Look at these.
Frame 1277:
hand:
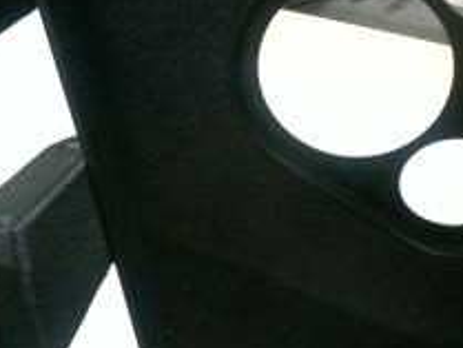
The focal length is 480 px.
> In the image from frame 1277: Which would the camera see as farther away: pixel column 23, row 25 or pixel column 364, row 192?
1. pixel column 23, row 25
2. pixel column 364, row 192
1.
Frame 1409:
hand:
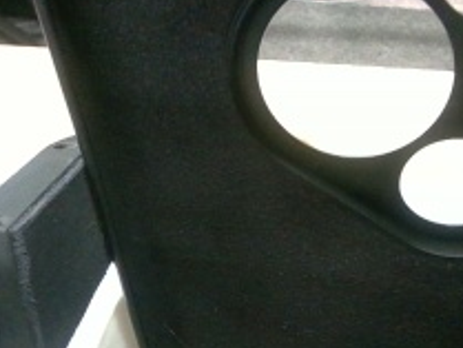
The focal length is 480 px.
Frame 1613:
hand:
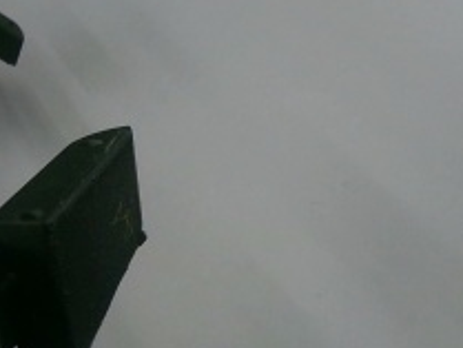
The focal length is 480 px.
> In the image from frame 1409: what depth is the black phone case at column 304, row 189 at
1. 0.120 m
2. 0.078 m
2.
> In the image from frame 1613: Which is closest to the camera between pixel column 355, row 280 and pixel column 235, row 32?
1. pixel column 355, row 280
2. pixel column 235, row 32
1.
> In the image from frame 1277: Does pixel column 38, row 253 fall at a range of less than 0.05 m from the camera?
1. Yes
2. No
2.
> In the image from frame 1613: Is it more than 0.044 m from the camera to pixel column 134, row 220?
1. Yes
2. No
1.
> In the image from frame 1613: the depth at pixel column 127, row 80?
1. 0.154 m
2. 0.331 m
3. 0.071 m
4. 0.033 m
2.
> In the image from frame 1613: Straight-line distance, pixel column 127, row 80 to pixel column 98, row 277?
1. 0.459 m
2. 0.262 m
2.
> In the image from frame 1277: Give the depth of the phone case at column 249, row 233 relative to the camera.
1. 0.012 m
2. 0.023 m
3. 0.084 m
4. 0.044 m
3.
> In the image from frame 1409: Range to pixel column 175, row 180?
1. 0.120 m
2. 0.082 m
2.
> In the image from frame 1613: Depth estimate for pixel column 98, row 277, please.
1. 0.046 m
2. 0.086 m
2.
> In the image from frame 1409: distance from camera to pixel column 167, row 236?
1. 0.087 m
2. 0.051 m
1.
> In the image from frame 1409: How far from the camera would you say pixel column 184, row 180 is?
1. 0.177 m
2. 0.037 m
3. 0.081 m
3.
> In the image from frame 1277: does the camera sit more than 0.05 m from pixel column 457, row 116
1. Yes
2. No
1.
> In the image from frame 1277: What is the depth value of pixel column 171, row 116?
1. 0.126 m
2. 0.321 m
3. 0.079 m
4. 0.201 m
3.
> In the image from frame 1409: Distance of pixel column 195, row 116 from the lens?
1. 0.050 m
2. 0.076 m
2.
